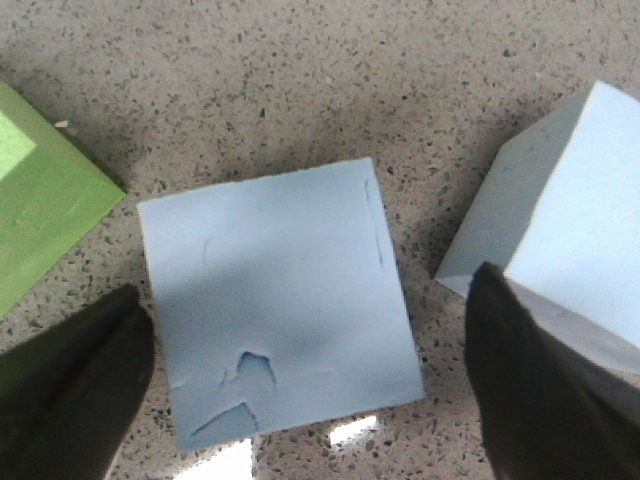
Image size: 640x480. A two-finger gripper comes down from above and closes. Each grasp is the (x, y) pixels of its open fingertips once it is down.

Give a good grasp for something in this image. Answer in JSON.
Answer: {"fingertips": [[145, 326], [414, 269]]}

